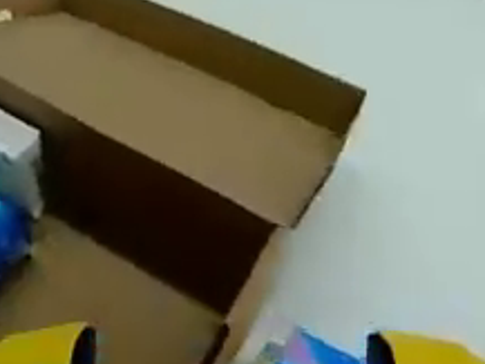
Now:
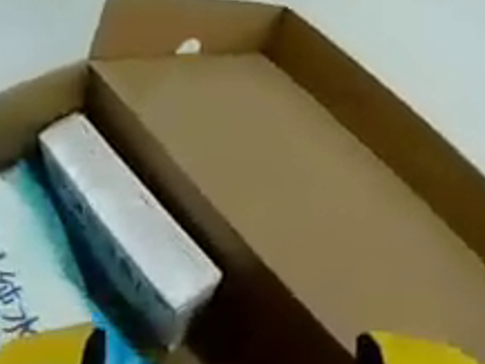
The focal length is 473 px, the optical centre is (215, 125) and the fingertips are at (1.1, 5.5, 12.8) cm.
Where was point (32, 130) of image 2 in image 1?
out of view
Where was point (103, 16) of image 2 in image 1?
out of view
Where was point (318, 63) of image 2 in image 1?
[103, 5]
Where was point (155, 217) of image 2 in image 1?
out of view
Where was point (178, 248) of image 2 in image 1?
[10, 127]
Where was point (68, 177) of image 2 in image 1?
out of view
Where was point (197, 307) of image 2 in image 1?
[32, 158]
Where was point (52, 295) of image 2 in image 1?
out of view
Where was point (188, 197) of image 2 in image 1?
[20, 100]
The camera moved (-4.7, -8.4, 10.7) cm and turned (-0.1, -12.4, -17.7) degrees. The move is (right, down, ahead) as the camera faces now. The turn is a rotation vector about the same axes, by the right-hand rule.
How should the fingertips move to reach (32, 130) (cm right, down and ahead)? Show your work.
Same point in image 1: out of view, so can't triangulate
Depth ~ 23.2 cm
Right of the camera ~ -9.5 cm
Down from the camera ~ 0.3 cm
Offset = (right, down, depth) - fingertips = (-9.5, 0.3, 23.2) - (1.1, 5.5, 12.8) = (-10.6, -5.2, 10.4) cm
Between the fingers? no
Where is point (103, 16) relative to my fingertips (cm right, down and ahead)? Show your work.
Same point in image 1: out of view, so can't triangulate
Depth ~ 22.9 cm
Right of the camera ~ -5.6 cm
Down from the camera ~ -5.5 cm
Offset = (right, down, depth) - fingertips = (-5.6, -5.5, 22.9) - (1.1, 5.5, 12.8) = (-6.7, -11.0, 10.1) cm
Between the fingers? no
